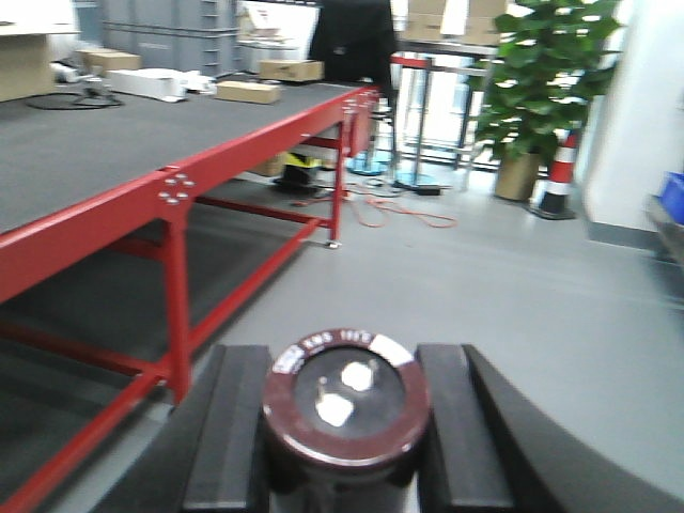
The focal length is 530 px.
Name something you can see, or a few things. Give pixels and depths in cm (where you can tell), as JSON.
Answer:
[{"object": "blue bin", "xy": [673, 191]}, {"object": "cylindrical capacitor", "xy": [344, 401], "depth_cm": 9.4}, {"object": "shelf", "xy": [668, 229]}]

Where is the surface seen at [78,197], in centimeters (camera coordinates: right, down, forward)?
(-51.8, -8.6, 104.7)

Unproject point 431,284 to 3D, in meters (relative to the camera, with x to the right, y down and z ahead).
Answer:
(0.394, 0.197, 2.360)

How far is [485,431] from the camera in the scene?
0.090 metres

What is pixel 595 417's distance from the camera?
163.7 centimetres

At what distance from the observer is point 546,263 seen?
2.629m

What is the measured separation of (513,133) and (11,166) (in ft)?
9.268

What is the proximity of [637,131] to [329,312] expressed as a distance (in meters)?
1.854

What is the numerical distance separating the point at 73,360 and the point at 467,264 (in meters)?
1.722

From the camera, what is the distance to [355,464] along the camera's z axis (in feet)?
0.278

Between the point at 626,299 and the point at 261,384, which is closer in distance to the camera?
the point at 261,384

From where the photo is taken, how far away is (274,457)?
0.297 feet

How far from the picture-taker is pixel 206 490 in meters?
0.076

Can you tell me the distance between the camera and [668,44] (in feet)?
8.294

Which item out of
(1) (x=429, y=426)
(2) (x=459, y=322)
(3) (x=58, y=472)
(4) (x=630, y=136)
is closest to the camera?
(1) (x=429, y=426)

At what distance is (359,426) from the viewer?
91 millimetres

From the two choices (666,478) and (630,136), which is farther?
(630,136)

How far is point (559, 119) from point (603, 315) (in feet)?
4.525
